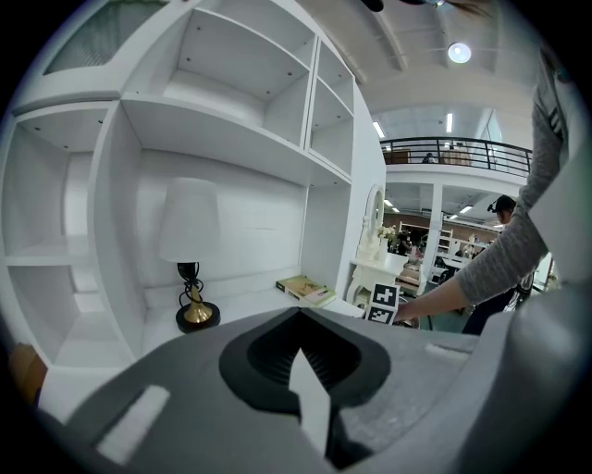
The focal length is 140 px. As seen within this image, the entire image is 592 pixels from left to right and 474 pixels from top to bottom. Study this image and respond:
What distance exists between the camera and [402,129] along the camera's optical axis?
317.4 cm

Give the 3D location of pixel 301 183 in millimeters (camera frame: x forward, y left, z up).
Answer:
(637, -12, 261)

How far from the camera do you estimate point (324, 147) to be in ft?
1.94

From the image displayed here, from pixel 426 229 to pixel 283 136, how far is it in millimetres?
6481

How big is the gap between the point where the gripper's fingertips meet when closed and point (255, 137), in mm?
327

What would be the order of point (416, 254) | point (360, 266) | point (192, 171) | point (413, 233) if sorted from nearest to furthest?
point (192, 171) < point (360, 266) < point (416, 254) < point (413, 233)

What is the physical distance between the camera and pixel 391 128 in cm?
339.5

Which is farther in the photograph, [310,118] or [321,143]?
[321,143]

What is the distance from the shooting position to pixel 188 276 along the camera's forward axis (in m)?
0.29

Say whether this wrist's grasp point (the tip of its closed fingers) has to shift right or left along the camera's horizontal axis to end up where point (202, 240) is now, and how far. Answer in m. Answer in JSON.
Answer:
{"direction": "left", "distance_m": 0.211}

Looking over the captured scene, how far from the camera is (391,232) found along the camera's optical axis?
4.053ft

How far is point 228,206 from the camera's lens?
1.498ft

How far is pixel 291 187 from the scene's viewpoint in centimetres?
63.8

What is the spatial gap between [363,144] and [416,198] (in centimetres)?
411.4

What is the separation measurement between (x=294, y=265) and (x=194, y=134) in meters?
0.68

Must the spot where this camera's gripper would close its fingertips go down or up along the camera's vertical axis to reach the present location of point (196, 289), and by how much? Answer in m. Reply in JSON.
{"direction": "down", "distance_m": 0.081}

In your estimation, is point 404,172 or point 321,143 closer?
point 321,143

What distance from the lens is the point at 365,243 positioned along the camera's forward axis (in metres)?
1.38

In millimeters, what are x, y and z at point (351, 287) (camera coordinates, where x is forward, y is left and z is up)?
(1294, -529, -484)

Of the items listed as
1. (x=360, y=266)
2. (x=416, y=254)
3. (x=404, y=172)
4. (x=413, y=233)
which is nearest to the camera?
(x=360, y=266)

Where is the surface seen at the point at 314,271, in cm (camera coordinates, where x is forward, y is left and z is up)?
(69.0, -7.8, -16.7)

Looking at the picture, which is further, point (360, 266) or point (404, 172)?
point (404, 172)

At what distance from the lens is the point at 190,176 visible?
0.35 m

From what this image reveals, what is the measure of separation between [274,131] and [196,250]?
0.43 m

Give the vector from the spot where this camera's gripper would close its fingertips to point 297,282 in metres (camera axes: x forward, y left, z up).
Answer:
(0.541, 0.014, -0.158)

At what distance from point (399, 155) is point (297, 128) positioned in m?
4.36

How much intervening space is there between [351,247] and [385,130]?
16.594ft
